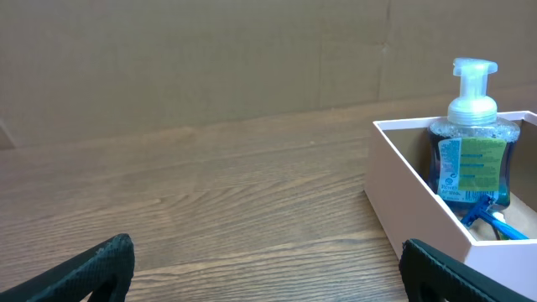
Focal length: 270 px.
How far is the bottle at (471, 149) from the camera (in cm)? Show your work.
True size: about 16.4 cm
Edges: (462, 214), (484, 60)
Size in the image = sqrt((484 - 462)^2 + (214 - 60)^2) = 156 px
Depth = focal length * true size / size in the image = 270 * 16.4 / 156 = 28.4 cm
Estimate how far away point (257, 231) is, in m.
0.326
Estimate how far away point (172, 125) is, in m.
0.602
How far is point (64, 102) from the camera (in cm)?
54.1
